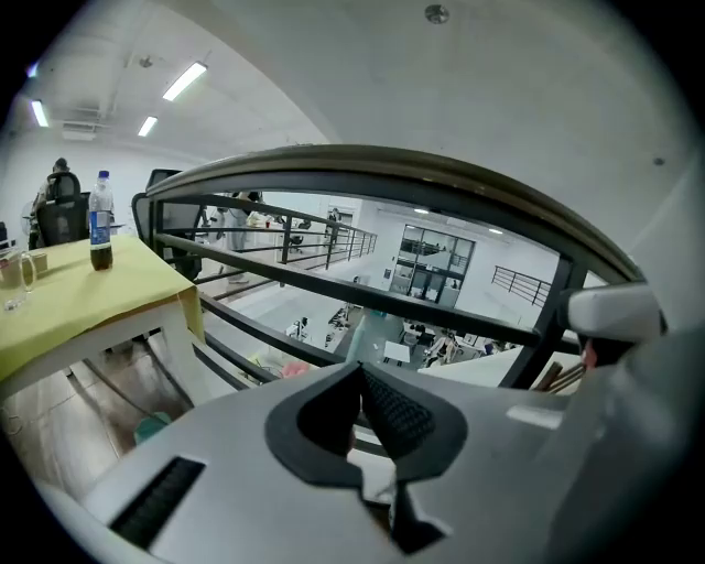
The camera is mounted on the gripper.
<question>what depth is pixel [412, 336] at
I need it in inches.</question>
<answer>218.6 inches</answer>
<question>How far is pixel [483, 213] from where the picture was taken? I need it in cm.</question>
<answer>19.2 centimeters</answer>
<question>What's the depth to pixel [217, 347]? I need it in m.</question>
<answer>0.471 meters</answer>
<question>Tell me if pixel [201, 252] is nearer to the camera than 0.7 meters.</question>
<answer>yes</answer>
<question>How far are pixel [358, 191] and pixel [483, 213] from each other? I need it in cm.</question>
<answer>18.5 centimeters</answer>
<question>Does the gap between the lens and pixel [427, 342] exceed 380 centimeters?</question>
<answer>yes</answer>
